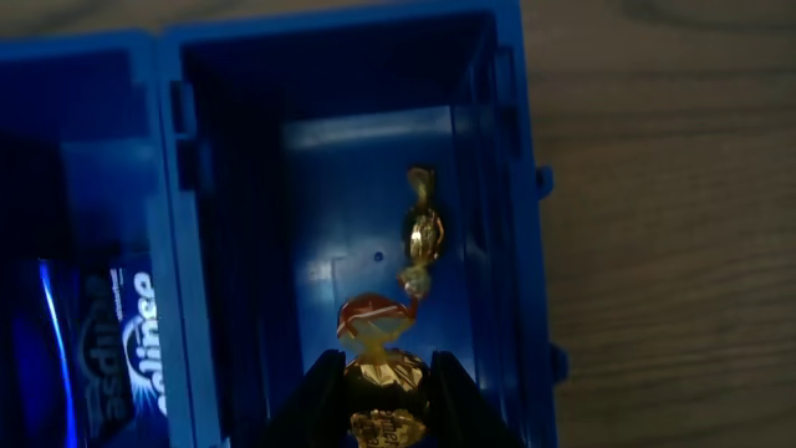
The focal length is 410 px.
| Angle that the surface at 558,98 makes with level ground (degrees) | 0 degrees |
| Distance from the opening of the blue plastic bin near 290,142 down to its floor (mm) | 79 millimetres |
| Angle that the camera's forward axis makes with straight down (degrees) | 1 degree |
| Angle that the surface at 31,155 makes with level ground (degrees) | 85 degrees |
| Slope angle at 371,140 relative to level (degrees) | 1 degree |
